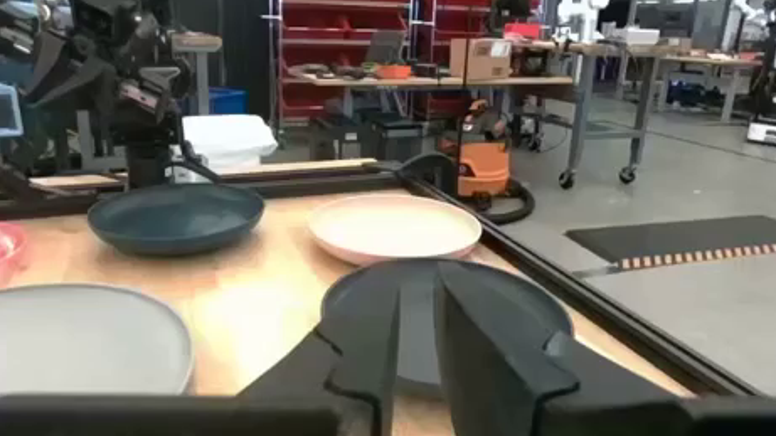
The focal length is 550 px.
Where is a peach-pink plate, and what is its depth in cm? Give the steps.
Location: (369, 228)
Endpoints: (314, 234), (477, 220)
Apparent size = √((477 − 314)² + (234 − 220)²) = 164 px
Actual size ≈ 18.9 cm
Distance from the camera = focal length × actual size ÷ apparent size = 550 × 18.9 ÷ 164 = 63.4 cm
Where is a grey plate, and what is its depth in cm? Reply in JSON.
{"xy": [41, 339], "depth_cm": 40.4}
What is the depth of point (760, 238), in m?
2.861
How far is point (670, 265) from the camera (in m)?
2.533
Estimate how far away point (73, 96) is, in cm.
54.1
